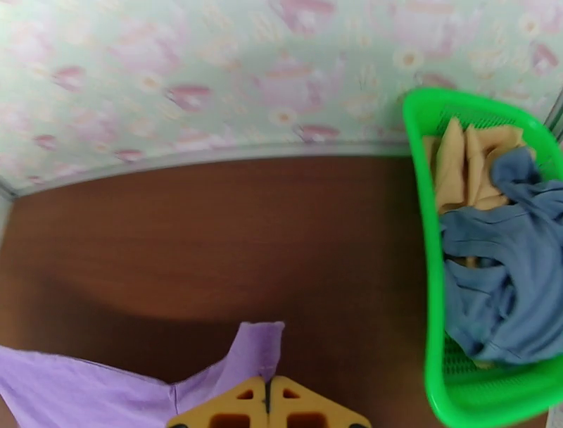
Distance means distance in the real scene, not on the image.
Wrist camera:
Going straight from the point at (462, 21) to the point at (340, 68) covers 16.5 centimeters.
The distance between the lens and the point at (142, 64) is 30.0 centimeters.
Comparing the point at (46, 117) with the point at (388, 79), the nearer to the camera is the point at (388, 79).
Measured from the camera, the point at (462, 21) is 19.4 centimeters away.
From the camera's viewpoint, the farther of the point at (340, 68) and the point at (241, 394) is the point at (340, 68).
